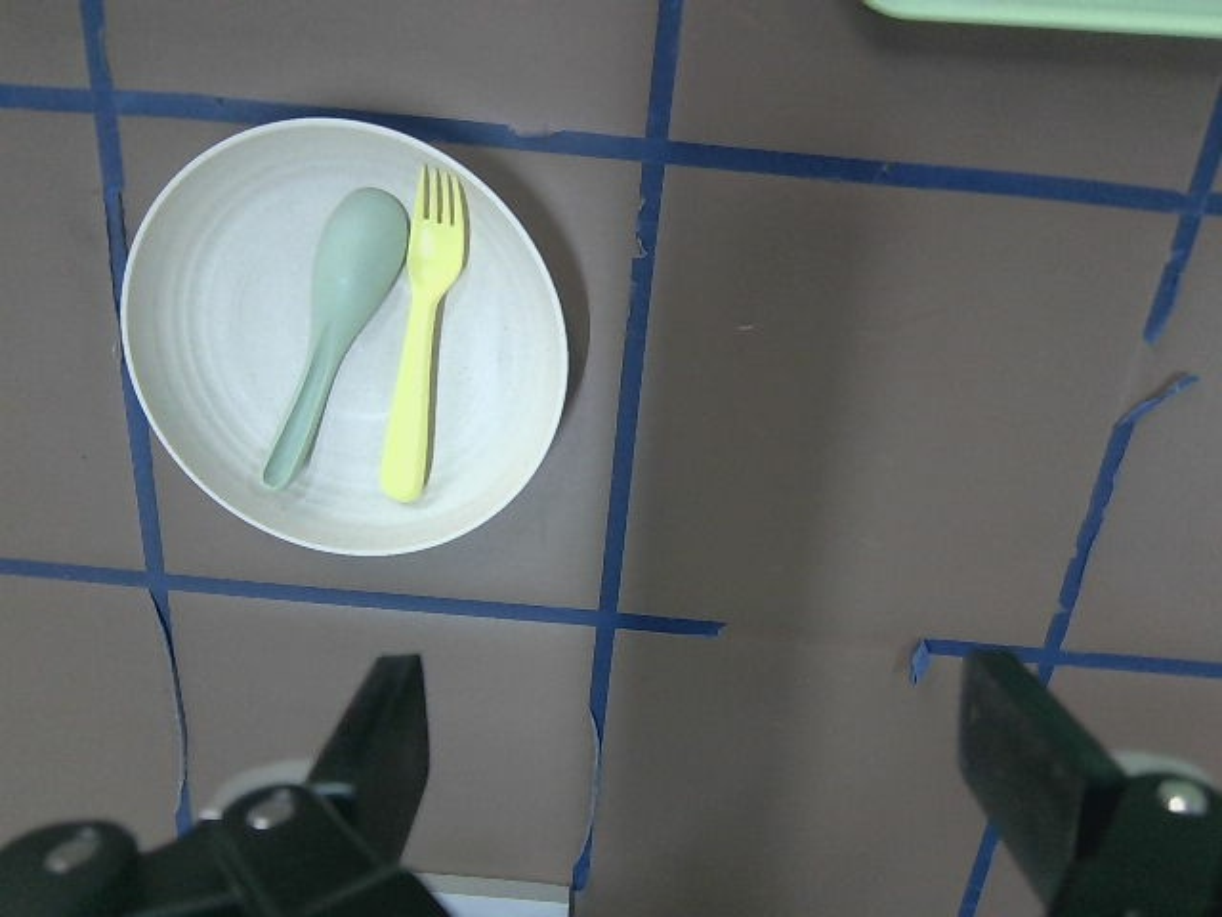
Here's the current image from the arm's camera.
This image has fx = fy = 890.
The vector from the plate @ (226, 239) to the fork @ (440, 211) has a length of 9.9 centimetres.
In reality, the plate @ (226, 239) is 19.9 centimetres wide.
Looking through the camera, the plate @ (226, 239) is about 39.9 centimetres away.
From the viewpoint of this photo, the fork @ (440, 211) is 38.7 centimetres away.
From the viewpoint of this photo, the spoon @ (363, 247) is 39.5 centimetres away.
